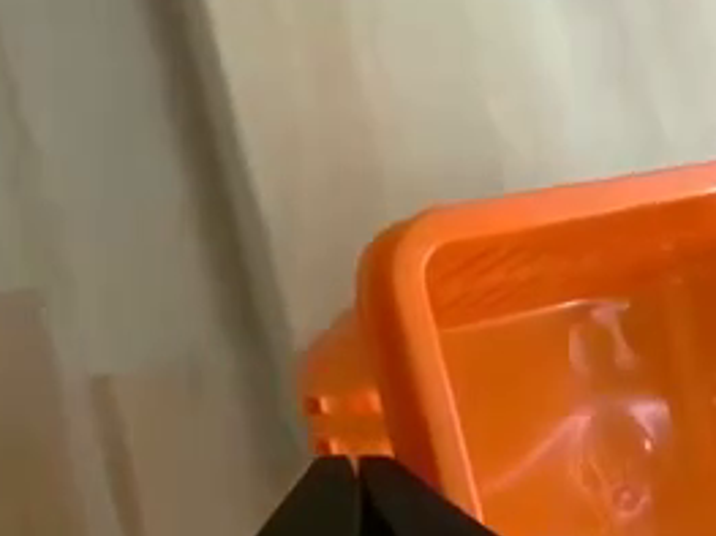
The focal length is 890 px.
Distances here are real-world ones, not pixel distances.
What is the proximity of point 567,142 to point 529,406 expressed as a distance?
0.197 feet

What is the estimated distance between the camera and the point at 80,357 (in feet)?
0.60

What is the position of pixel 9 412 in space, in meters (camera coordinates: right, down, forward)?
(-0.072, 0.029, 0.174)

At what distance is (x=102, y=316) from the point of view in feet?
0.61

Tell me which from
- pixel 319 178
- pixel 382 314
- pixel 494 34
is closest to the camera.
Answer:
pixel 382 314

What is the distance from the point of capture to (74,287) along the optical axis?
186mm

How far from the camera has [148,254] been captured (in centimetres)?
19.5

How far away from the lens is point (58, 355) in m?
0.18

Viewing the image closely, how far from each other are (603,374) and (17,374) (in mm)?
132

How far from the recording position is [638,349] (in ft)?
0.70

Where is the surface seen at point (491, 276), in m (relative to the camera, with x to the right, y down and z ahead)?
(0.023, 0.002, 0.157)

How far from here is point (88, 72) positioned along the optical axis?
19.7 cm

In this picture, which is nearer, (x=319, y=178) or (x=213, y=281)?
(x=319, y=178)

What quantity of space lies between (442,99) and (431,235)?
7.5 cm

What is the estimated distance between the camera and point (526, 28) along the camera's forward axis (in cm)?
20.6

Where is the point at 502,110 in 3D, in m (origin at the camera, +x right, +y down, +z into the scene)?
(0.031, -0.034, 0.198)

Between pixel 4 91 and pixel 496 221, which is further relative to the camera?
pixel 4 91

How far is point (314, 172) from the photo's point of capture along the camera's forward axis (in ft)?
0.57

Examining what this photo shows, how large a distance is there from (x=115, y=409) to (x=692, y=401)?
136 mm

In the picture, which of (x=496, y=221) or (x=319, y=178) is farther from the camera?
(x=319, y=178)

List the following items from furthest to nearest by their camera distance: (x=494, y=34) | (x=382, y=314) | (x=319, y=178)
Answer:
1. (x=494, y=34)
2. (x=319, y=178)
3. (x=382, y=314)

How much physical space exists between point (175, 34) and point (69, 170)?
4.3 cm

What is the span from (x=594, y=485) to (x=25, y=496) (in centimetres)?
12.6
